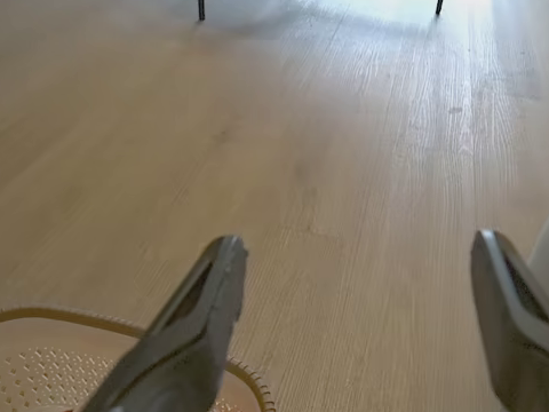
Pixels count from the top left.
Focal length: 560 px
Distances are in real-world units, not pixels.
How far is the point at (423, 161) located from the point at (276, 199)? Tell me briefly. 29.5 cm or so.
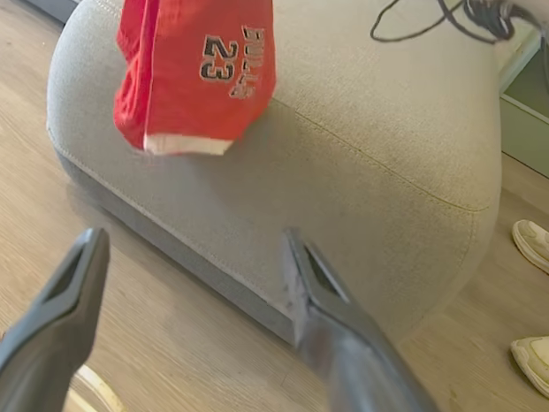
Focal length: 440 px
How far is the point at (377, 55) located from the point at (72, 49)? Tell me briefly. 38.1 cm or so.
